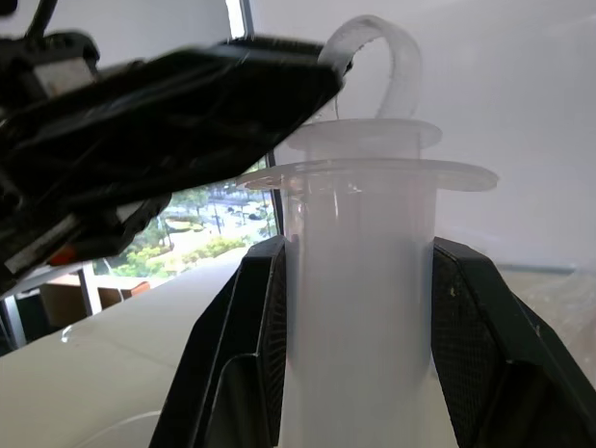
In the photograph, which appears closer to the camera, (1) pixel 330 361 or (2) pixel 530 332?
(2) pixel 530 332

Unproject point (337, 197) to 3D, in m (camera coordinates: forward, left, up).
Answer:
(0.083, -0.008, 0.006)

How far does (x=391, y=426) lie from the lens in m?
0.09

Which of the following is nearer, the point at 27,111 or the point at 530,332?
the point at 530,332

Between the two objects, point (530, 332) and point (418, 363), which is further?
point (418, 363)

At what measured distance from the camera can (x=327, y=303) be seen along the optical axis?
0.09 m

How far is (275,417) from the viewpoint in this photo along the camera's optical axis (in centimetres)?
7.4

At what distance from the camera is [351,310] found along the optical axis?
8.5 cm

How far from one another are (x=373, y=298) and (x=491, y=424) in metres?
0.03

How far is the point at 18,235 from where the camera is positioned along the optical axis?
8.8 cm

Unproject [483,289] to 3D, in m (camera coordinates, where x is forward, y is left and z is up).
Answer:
(0.069, -0.034, -0.012)

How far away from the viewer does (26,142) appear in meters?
0.08

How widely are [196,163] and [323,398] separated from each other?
0.06 m

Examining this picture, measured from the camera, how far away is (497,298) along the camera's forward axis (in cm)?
6.7

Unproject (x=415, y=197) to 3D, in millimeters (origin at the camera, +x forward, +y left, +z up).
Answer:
(83, -26, 6)

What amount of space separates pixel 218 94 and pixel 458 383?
72 millimetres

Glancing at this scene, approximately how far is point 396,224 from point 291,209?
0.078 ft

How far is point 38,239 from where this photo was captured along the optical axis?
90mm

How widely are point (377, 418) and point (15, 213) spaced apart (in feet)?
0.32

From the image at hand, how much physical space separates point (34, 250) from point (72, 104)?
0.118 feet

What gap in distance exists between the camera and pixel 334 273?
8.5 centimetres
